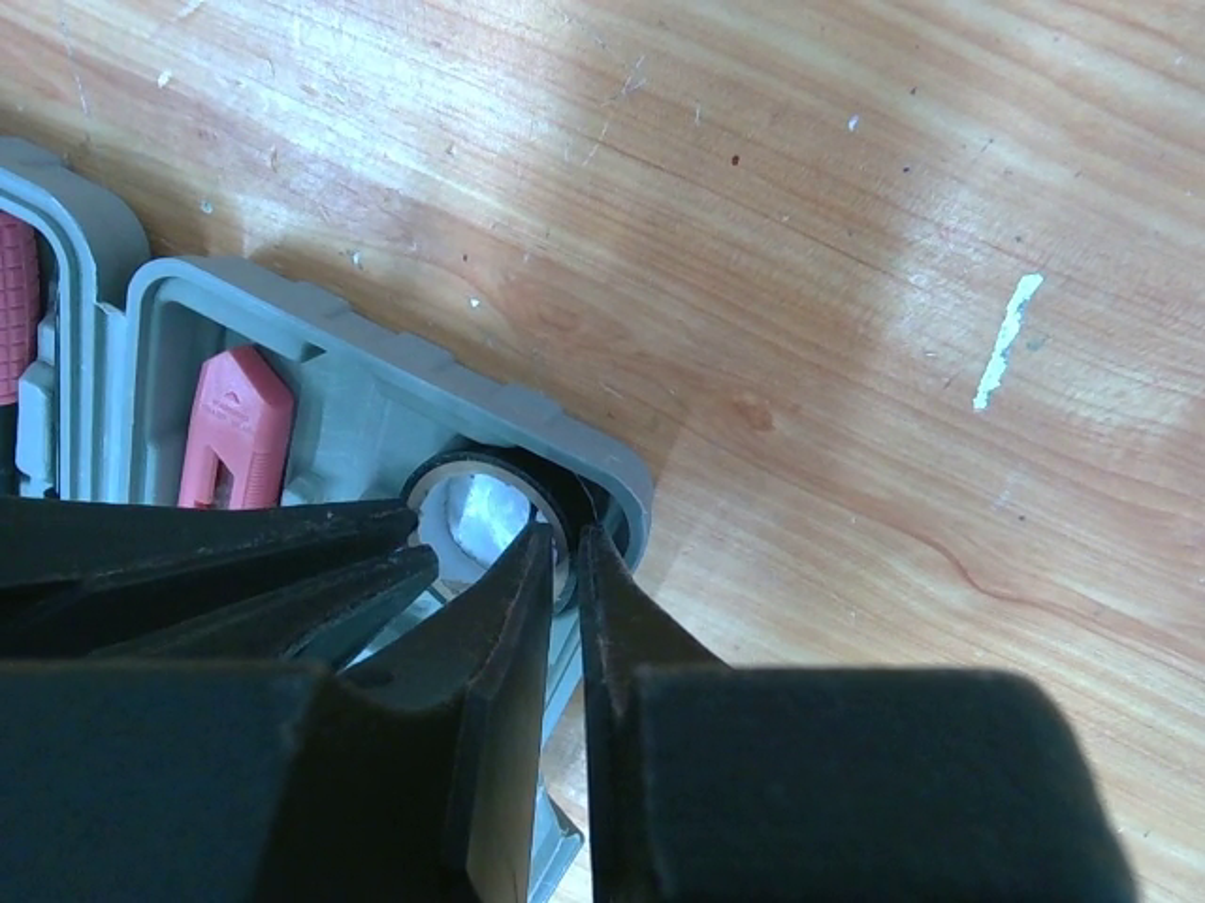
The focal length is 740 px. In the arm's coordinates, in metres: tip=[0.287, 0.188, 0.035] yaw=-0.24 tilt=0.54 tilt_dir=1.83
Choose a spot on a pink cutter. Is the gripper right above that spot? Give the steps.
Pink cutter: pixel (240, 424)
Spot straight below the gripper: (595, 495)
Gap right in the picture ≈ -0.082 m
Gap up in the picture ≈ 0.014 m
Picture right, in the arm's axes = (cos(yaw), sin(yaw)) = (cos(-0.24), sin(-0.24)) = (0.971, -0.238)
Picture up, in the arm's axes = (-sin(yaw), cos(yaw)) = (0.238, 0.971)
Move = gap right × picture right + gap up × picture up = -0.082 × (0.971, -0.238) + 0.014 × (0.238, 0.971) = (-0.076, 0.033) m
Target = tip + move = (0.287, 0.188) + (-0.076, 0.033) = (0.211, 0.221) m
Distance to move = √((-0.076)² + 0.033²) = 0.083 m
Lined up (within 0.02 m)? 0.083 ≥ 0.02, so no
